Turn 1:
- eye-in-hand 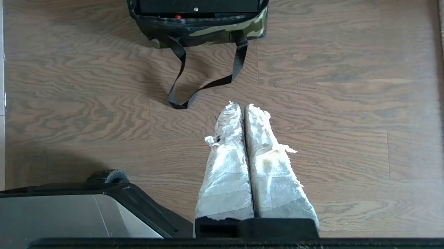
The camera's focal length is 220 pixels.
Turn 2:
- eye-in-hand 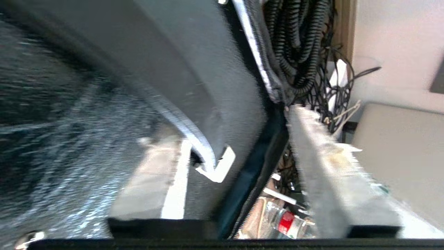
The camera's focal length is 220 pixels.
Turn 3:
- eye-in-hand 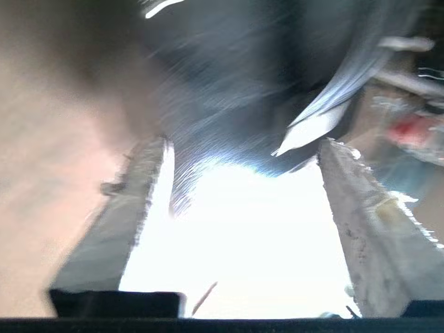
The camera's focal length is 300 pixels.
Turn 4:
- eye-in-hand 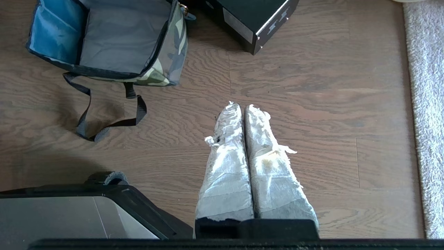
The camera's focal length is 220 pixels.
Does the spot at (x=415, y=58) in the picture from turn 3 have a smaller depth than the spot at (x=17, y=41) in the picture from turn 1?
yep

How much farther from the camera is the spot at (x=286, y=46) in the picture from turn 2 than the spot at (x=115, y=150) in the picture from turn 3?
177 mm

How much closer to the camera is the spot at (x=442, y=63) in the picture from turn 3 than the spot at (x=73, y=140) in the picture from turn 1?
124 mm

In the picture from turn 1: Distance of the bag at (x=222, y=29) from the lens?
459 mm

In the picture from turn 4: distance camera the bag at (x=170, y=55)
505 mm

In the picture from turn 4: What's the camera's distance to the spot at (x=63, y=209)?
380 mm

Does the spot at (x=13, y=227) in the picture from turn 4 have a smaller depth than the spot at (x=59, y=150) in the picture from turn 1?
yep

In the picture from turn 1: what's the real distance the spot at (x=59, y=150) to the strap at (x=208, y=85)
455 mm

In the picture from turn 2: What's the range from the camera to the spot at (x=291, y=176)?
689 mm

